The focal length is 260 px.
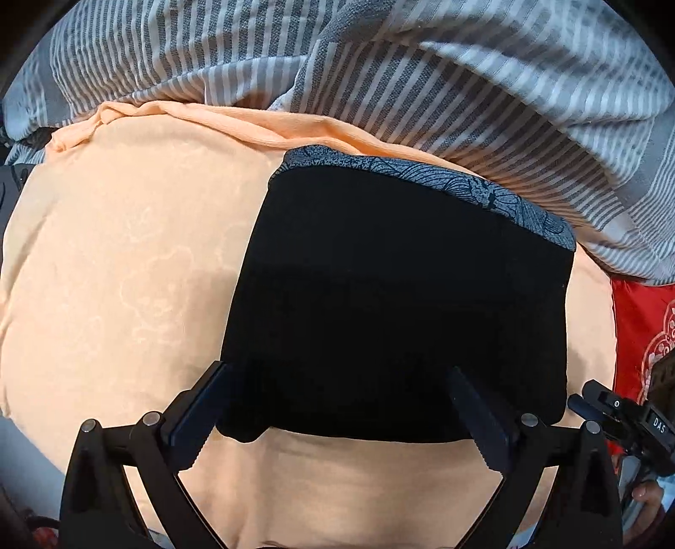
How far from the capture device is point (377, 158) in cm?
17.2

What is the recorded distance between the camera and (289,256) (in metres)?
0.150

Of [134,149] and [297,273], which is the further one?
[134,149]

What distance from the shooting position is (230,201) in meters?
0.213

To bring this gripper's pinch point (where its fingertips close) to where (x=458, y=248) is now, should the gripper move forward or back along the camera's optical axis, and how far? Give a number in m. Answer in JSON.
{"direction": "forward", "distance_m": 0.026}

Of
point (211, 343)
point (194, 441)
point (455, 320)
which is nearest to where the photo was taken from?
point (194, 441)

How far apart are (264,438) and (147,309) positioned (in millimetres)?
145

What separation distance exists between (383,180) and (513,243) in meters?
0.113

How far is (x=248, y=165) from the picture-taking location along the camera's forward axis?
0.222 meters

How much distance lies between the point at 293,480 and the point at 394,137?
33.5cm

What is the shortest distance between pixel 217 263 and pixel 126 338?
10.9 cm

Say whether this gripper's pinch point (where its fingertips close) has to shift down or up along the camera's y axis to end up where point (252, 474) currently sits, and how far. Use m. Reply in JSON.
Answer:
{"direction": "down", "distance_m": 0.120}

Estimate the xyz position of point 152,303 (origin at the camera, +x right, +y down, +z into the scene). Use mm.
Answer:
(-154, 14, 181)

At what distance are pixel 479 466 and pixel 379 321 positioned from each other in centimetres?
21.7

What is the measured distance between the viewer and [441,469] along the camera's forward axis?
191 mm

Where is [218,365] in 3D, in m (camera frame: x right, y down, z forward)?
(-0.050, 0.034, 0.100)

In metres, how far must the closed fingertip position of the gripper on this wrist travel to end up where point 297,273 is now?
0.050

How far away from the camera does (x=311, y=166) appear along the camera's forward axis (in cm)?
17.1

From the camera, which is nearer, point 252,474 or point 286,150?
point 252,474

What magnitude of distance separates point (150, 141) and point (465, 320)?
335 mm

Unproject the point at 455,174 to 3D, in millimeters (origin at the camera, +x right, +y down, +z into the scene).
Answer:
(93, -87, 172)

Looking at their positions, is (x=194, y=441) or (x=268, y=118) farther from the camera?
(x=268, y=118)

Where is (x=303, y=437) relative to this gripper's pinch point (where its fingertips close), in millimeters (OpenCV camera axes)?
(-25, 85, 52)

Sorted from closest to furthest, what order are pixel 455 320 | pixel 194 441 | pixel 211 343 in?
pixel 194 441 < pixel 455 320 < pixel 211 343

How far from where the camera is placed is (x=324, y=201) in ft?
0.525

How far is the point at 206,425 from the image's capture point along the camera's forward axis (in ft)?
0.259

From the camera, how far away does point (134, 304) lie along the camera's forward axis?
0.175m
